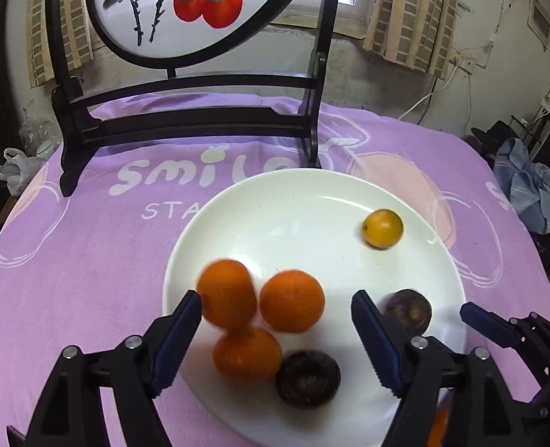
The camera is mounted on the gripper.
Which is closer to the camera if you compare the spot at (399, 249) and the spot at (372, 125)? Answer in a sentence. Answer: That's the spot at (399, 249).
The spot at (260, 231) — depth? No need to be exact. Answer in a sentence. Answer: It's 22 cm away.
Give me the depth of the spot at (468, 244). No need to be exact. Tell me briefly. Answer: Somewhere near 23 cm.
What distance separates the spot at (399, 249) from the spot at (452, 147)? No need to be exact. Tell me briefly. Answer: Straight line: 34 cm.
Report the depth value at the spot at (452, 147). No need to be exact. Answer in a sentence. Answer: It's roughly 38 cm from the lens.
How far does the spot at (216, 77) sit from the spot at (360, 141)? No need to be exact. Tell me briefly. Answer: roughly 23 cm
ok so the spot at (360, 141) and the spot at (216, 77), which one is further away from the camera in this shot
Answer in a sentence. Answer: It would be the spot at (360, 141).
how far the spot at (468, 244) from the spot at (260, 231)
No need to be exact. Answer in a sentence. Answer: It's about 26 cm.
